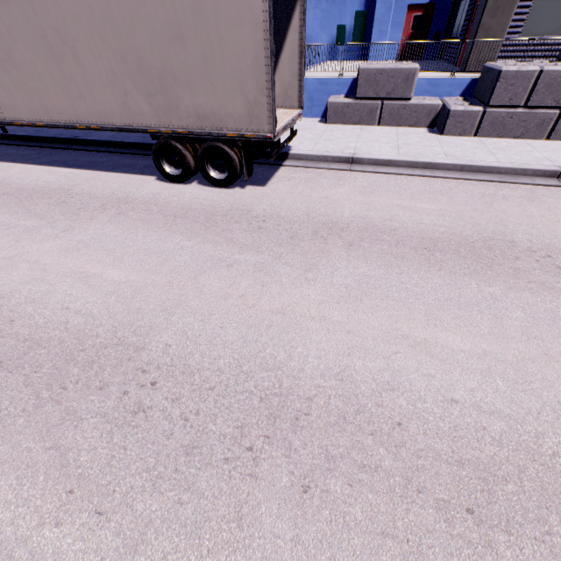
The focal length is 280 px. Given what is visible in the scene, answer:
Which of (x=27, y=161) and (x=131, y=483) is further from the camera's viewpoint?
(x=27, y=161)

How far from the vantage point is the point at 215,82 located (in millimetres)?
5602

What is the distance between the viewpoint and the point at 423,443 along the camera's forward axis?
2574 mm

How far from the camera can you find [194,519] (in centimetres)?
220

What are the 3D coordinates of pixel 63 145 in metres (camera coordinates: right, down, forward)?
(-7.98, -4.98, 10.32)

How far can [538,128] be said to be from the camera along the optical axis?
8578 mm

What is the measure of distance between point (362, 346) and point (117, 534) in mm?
2806

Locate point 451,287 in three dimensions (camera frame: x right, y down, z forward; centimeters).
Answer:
(254, 10, 415)

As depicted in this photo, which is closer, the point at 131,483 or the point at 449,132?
the point at 131,483

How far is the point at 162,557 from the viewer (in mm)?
2039

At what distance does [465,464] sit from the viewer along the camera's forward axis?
2441 mm

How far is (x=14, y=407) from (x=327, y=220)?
533 cm

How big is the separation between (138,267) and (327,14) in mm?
20892

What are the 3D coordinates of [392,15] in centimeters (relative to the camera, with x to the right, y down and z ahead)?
(642, -1524, 1612)

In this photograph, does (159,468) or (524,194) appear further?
(524,194)

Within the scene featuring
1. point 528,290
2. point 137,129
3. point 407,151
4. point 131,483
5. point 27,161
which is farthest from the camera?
point 27,161

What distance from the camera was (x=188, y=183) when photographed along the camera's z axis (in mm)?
7422

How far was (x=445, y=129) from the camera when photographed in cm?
924

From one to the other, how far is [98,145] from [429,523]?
12918 mm

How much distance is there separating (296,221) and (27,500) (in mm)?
5185

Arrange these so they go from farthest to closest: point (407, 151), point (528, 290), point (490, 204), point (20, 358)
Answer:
point (407, 151) → point (490, 204) → point (528, 290) → point (20, 358)

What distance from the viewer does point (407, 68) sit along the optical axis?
932cm

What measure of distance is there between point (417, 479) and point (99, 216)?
702 cm
